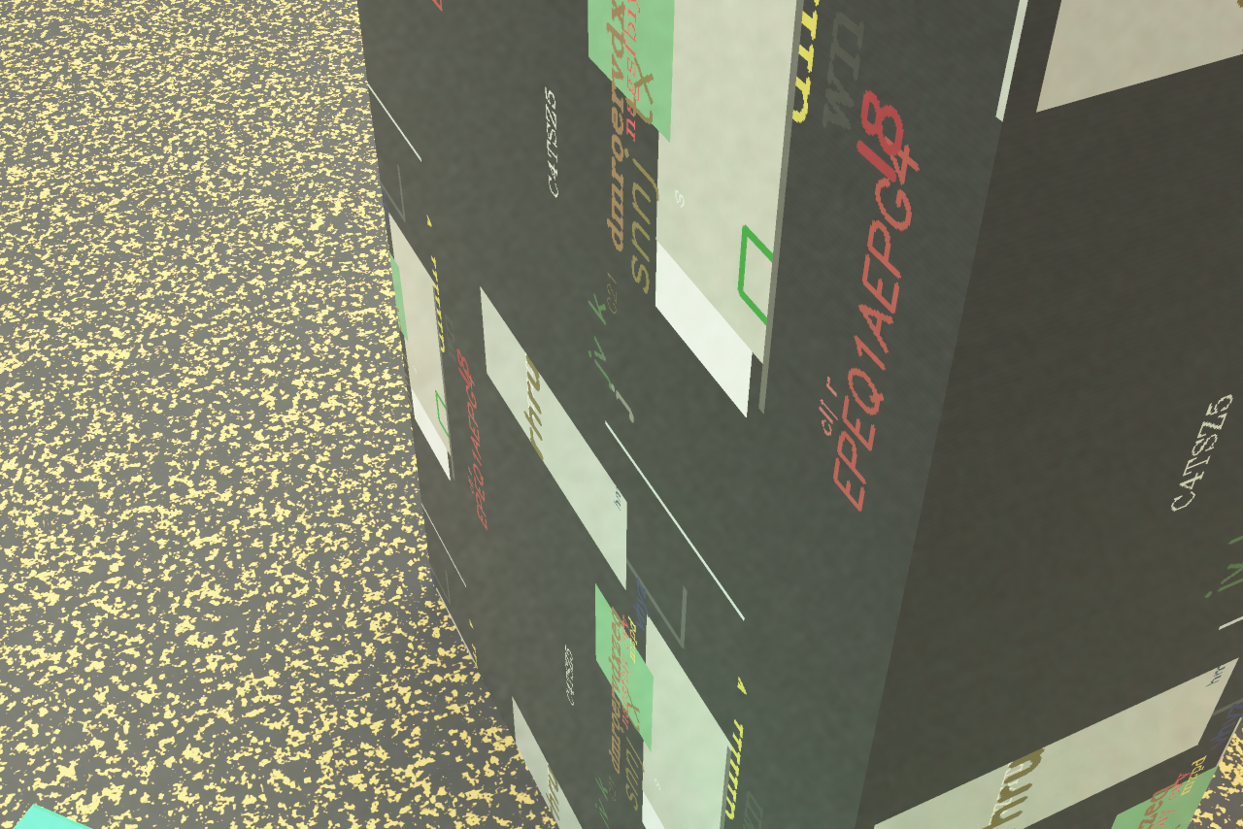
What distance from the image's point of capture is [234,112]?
1.573 ft

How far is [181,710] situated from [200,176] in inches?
8.04

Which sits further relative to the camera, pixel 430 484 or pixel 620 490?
pixel 430 484

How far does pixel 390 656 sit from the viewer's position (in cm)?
31.5

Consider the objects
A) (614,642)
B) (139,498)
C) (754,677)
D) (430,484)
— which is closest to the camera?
(754,677)

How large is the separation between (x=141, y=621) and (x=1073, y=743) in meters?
0.225

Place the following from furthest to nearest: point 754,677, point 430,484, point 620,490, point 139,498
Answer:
1. point 139,498
2. point 430,484
3. point 620,490
4. point 754,677

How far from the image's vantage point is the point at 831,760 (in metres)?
0.149

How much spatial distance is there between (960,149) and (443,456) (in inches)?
7.53

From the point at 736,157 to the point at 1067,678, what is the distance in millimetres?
65

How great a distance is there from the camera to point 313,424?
369 millimetres

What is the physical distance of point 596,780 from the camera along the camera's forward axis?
9.59 inches

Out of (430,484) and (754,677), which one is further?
(430,484)

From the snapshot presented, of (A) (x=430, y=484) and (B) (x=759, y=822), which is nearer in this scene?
(B) (x=759, y=822)

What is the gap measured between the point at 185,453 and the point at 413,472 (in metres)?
0.057

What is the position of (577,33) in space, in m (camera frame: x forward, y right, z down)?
(0.153, -0.005, -0.040)

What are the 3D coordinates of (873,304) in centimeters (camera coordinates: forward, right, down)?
(11.4, 2.0, -0.9)

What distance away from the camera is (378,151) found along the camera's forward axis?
0.251 m

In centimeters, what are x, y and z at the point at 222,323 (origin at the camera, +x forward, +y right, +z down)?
(39.8, -10.9, -2.5)

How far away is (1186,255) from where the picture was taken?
0.111m

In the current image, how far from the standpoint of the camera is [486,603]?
28.3 cm

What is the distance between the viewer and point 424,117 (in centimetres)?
21.7
